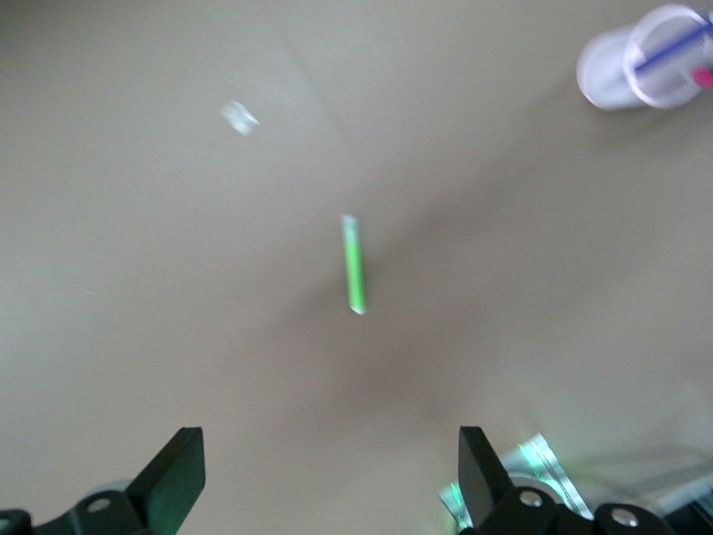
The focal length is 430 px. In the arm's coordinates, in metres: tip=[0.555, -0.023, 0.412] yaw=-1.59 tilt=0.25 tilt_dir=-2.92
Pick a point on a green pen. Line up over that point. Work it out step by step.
Green pen: at (350, 223)
Spot straight below the gripper: (332, 217)
Error right in the picture ≈ 0.023 m
Error up in the picture ≈ -0.008 m
Picture right, in the arm's axes = (cos(yaw), sin(yaw)) = (cos(-1.59), sin(-1.59)) = (-0.019, -1.000)
Picture up, in the arm's axes = (-sin(yaw), cos(yaw)) = (1.000, -0.019)
Move = error right * picture right + error up * picture up = 0.023 * (-0.019, -1.000) + (-0.008) * (1.000, -0.019) = (-0.008, -0.023) m
Goal = tip + move = (0.555, -0.023) + (-0.008, -0.023) = (0.547, -0.046) m
Length of the move = sqrt((-0.008)^2 + (-0.023)^2) = 0.024 m
Lined up to begin with (within 0.02 m)? 0.024 >= 0.02, so no
